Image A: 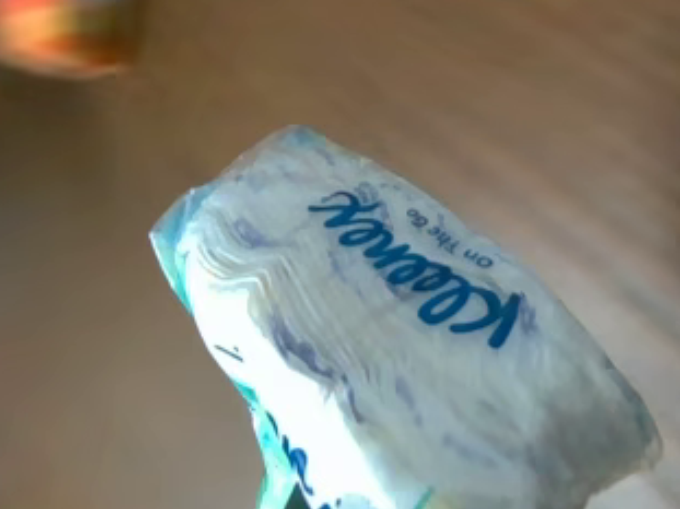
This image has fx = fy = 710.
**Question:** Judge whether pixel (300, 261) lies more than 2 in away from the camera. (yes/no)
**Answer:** Yes.

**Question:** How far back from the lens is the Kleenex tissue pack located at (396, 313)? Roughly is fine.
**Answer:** 3 in.

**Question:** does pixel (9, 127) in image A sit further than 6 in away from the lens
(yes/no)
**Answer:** Yes.

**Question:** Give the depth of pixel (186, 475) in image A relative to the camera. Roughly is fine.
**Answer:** 11 in.

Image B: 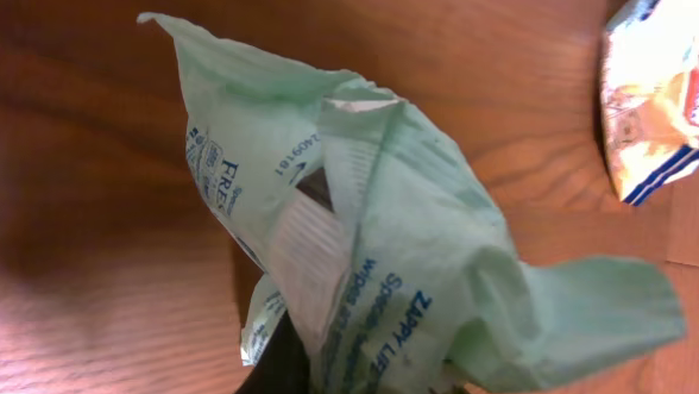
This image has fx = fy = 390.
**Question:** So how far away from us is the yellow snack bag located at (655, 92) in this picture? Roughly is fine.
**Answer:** 13 in.

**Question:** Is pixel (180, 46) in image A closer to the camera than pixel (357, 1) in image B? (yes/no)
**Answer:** No.

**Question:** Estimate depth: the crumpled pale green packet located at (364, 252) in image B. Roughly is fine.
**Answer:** 3 in.

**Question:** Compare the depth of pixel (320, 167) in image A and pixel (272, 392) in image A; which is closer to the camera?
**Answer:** Pixel (272, 392) in image A.

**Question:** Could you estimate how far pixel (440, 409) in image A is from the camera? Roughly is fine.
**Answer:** 3 in.

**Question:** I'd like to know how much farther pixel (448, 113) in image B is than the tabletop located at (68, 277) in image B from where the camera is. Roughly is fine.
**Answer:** 4 in.

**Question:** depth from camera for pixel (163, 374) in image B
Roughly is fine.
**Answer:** 5 in.

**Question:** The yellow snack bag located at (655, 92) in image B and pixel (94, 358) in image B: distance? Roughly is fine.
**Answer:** 17 in.

